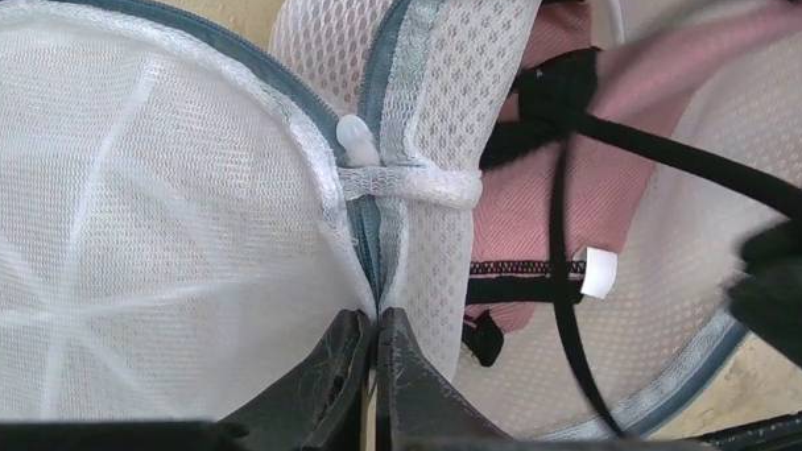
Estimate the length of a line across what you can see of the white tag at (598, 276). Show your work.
True size ≈ 1.8 cm
Edges: (596, 296), (602, 251)
Size in pixels = √((602 - 596)² + (296 - 251)²) = 45 px
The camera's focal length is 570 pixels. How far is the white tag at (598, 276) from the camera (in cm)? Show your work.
Distance = focal length · true size / size in pixels = 570 · 1.8 / 45 = 22.8 cm
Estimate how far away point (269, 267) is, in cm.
14.3
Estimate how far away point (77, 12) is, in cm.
13.5
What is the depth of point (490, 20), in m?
0.13
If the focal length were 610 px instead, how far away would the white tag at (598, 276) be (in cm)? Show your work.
Distance = focal length · true size / size in pixels = 610 · 1.8 / 45 = 24.4 cm
